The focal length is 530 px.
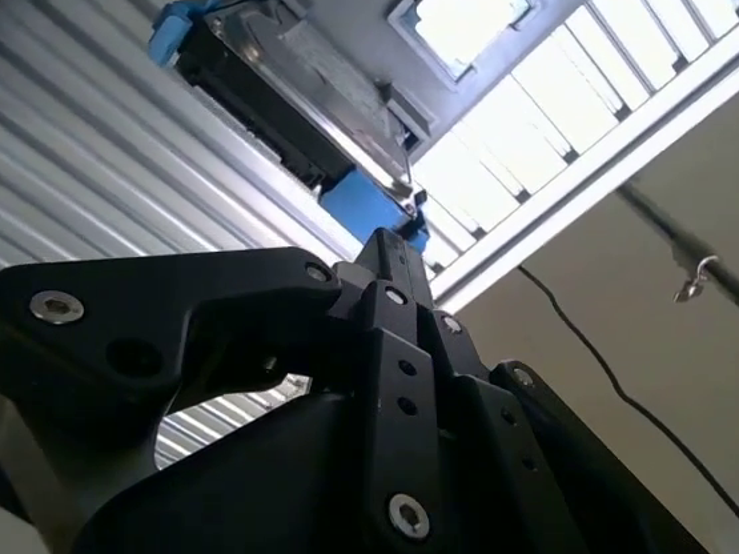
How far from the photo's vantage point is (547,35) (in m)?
0.30

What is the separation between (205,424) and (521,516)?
0.46m

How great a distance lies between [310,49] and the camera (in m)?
0.24

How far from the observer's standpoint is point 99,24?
11.98 inches

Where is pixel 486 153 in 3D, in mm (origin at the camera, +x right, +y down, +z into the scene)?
(77, -81, 344)

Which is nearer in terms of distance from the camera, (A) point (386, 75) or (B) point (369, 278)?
(B) point (369, 278)

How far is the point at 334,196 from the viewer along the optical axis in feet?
0.63

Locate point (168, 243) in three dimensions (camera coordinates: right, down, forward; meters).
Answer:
(-0.146, -0.025, 0.382)

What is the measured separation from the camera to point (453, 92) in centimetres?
31.4

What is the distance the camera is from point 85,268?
0.08 metres

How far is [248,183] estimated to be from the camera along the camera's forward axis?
14.00 inches

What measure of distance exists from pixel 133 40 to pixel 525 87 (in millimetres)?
236

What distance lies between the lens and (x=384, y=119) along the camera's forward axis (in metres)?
0.26

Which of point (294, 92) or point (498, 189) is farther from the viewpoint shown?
point (498, 189)

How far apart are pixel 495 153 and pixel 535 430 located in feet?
0.88

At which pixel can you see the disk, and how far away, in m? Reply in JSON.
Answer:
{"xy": [278, 87], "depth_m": 0.177}

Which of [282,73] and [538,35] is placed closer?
[282,73]

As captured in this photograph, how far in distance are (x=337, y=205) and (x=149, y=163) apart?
211 millimetres
